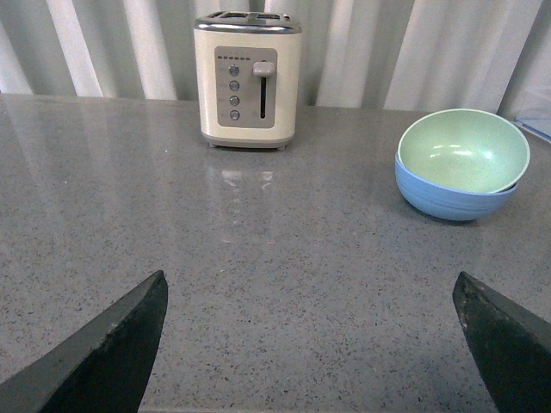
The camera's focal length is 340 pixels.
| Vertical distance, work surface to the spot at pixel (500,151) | 3 inches |
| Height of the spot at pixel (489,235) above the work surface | 0 inches |
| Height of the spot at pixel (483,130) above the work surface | 4 inches |
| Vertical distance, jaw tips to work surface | 6 inches |
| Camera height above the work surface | 9 inches |
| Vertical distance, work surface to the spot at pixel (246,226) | 0 inches |
